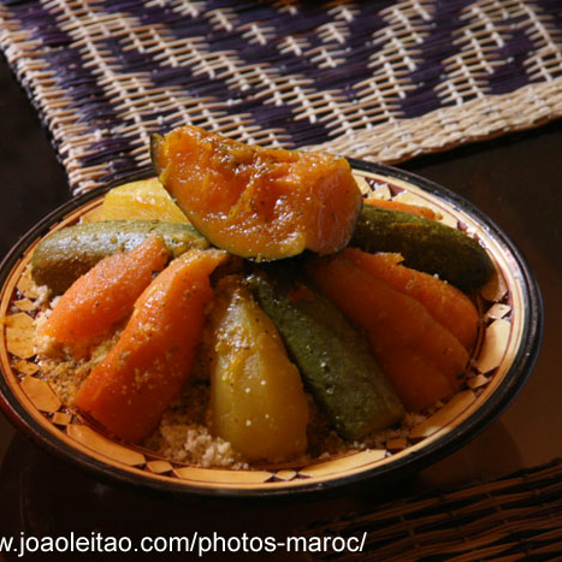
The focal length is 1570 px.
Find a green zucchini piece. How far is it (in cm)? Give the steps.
Location: (101, 244)
Endpoints: (31, 262), (195, 229)
Size in pixels = √((195 − 31)² + (262 − 229)²) = 167 px
Real size ≈ 9.6 cm
Distance = focal length × real size / size in pixels = 1570 × 9.6 / 167 = 90.3 cm
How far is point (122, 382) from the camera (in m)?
0.819
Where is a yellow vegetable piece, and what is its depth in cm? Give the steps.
Location: (252, 379)
Endpoints: (225, 278), (276, 459)
Size in pixels = √((276 − 225)² + (459 − 278)²) = 188 px
Real size ≈ 9.6 cm
Distance = focal length × real size / size in pixels = 1570 × 9.6 / 188 = 80.2 cm
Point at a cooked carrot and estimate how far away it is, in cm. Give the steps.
Location: (153, 352)
Endpoints: (107, 429), (208, 250)
Size in pixels = √((208 − 107)² + (429 − 250)²) = 206 px
Real size ≈ 10.7 cm
Distance = focal length × real size / size in pixels = 1570 × 10.7 / 206 = 81.5 cm
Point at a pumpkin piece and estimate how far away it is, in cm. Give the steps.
Location: (259, 194)
Endpoints: (153, 163), (355, 220)
Size in pixels = √((355 − 153)² + (220 − 163)²) = 210 px
Real size ≈ 11.1 cm
Distance = focal length × real size / size in pixels = 1570 × 11.1 / 210 = 83.0 cm
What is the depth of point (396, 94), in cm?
115.1
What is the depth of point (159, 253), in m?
0.856
